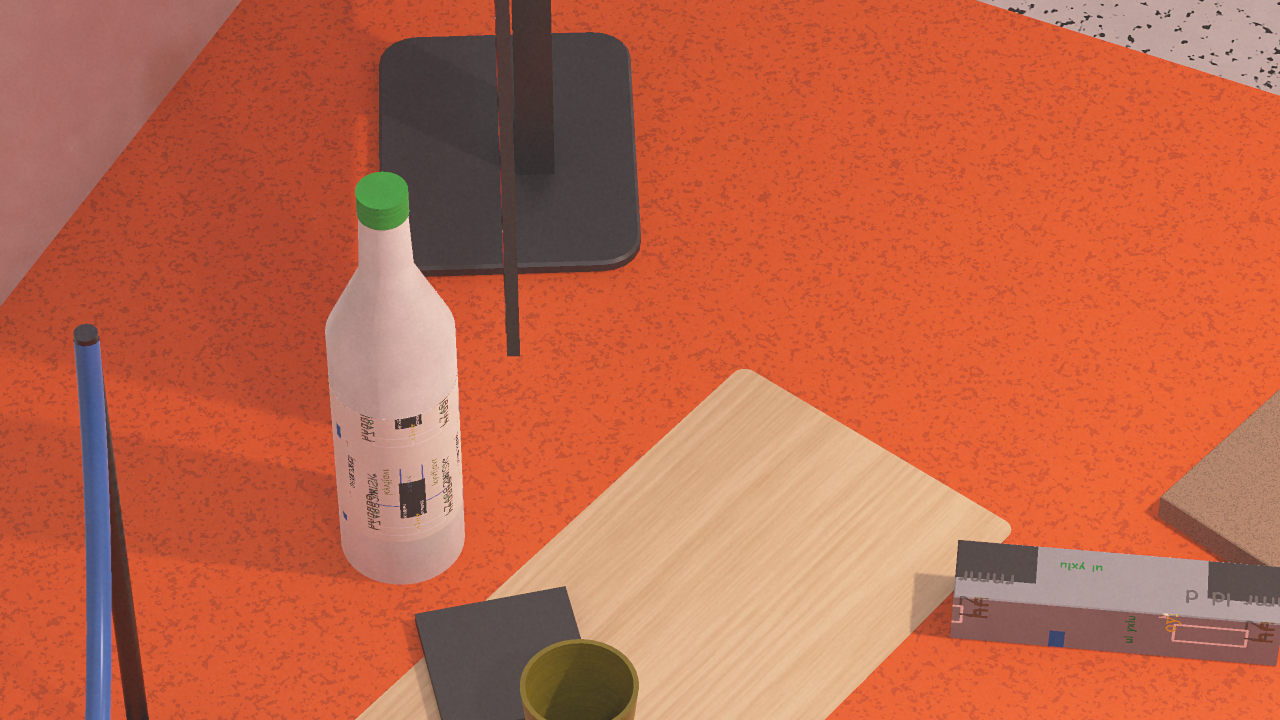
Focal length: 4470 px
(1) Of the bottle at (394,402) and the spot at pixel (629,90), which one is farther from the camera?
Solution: spot at pixel (629,90)
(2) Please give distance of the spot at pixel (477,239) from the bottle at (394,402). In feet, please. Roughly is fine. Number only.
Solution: 1
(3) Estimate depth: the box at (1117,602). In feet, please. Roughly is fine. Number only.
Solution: 9
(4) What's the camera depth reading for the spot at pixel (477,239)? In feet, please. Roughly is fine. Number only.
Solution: 10
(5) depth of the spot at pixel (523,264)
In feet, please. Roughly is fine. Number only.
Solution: 9
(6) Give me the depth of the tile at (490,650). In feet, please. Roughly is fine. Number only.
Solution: 9
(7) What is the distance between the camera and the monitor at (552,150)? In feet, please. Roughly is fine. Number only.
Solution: 10
